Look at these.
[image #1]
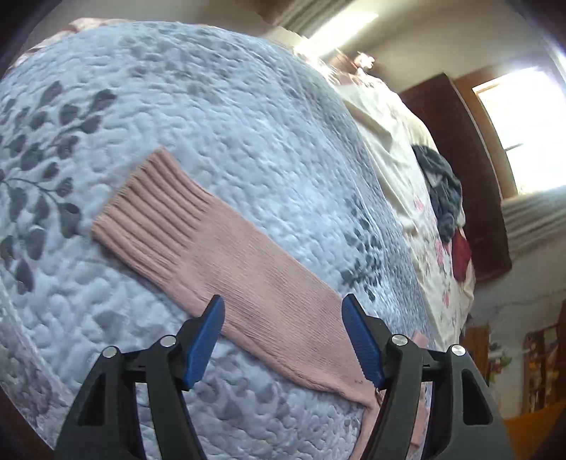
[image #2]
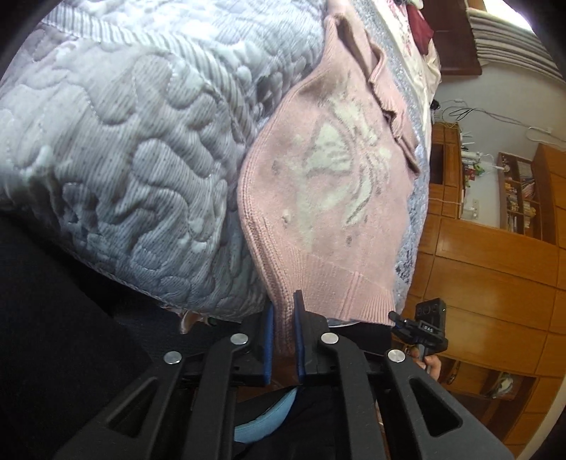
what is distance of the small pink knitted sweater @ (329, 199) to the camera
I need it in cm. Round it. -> 21cm
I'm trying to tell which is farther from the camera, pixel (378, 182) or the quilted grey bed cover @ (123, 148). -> pixel (378, 182)
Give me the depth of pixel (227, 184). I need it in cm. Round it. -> 12cm
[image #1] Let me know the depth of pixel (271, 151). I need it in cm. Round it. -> 26cm
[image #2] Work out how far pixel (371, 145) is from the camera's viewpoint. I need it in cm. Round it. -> 28cm
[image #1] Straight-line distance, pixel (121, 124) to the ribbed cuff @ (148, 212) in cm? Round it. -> 9cm
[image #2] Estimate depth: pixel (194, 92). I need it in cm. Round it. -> 8cm
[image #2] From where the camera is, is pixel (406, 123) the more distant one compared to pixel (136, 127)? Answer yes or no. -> yes
